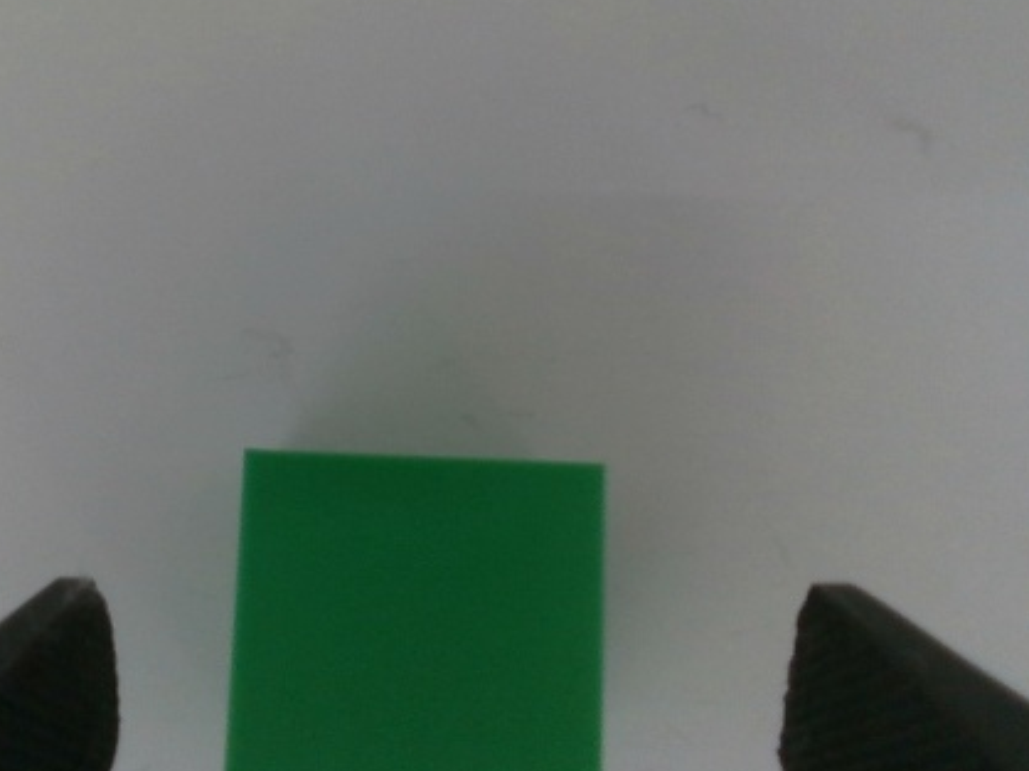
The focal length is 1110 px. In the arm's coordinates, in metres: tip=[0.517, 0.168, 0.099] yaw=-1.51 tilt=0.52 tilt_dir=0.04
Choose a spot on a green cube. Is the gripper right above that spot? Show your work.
Green cube: pixel (419, 599)
Spot straight below the gripper: (444, 641)
Error right in the picture ≈ -0.003 m
Error up in the picture ≈ 0.005 m
Picture right, in the arm's axes = (cos(yaw), sin(yaw)) = (cos(-1.51), sin(-1.51)) = (0.061, -0.998)
Picture up, in the arm's axes = (-sin(yaw), cos(yaw)) = (0.998, 0.061)
Move = error right × picture right + error up × picture up = -0.003 × (0.061, -0.998) + 0.005 × (0.998, 0.061) = (0.005, 0.003) m
Target = tip + move = (0.517, 0.168) + (0.005, 0.003) = (0.522, 0.171) m
Length of the move = √(0.005² + 0.003²) = 0.006 m
Lined up (within 0.02 m)? 0.006 < 0.02, so yes
